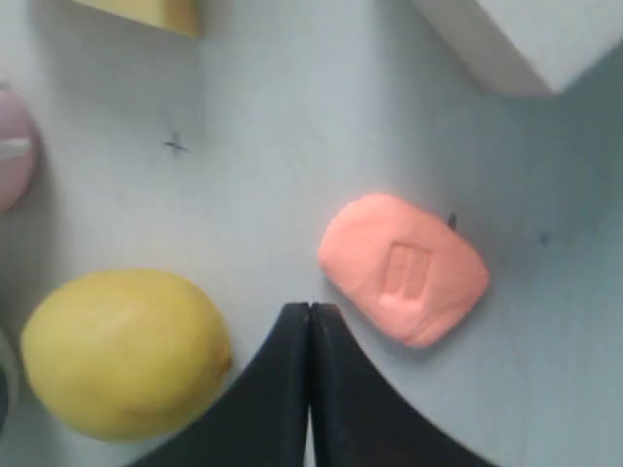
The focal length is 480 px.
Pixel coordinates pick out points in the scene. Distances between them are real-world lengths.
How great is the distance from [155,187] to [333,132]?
0.232ft

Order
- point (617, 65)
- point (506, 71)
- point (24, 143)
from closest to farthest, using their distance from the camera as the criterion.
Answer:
point (506, 71), point (617, 65), point (24, 143)

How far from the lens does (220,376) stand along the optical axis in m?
0.16

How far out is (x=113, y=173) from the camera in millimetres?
183

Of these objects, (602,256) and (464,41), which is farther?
(602,256)

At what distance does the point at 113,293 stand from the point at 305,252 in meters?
0.07

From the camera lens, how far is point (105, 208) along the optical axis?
18.8 cm

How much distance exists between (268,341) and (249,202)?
0.09 m

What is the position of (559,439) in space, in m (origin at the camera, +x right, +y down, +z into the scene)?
(0.096, 0.088, 0.186)

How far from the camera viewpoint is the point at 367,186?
0.559 ft

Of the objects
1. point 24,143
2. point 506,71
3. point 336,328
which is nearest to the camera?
point 336,328

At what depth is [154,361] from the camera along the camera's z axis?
0.14 metres

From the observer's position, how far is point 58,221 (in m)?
0.19

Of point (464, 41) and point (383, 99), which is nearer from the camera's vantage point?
point (464, 41)

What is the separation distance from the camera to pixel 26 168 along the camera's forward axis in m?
0.18

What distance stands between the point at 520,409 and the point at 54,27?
22.1 centimetres

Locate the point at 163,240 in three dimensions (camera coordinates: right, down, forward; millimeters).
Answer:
(-57, 11, 188)

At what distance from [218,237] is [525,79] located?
0.12 metres

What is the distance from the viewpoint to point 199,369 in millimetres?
148

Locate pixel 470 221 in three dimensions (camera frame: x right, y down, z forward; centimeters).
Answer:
(5.7, 0.3, 16.9)

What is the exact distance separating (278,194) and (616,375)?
14.0cm

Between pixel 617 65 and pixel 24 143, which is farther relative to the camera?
pixel 24 143

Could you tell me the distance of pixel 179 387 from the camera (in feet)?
0.47
